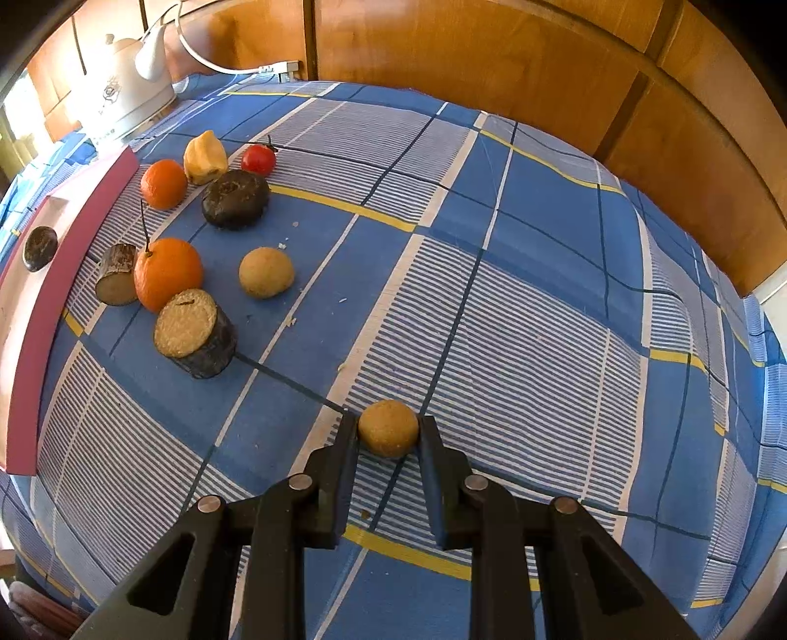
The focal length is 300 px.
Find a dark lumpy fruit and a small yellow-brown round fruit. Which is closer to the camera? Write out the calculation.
Dark lumpy fruit: at (236, 198), depth ≈ 14.7 cm
Small yellow-brown round fruit: at (389, 423), depth ≈ 10.8 cm
Compare the depths: 10.8 < 14.7
Answer: small yellow-brown round fruit
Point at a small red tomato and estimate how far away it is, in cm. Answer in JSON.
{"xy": [258, 158], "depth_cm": 16.6}
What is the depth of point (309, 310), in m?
0.144
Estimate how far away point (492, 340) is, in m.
0.144
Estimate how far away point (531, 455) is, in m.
0.123
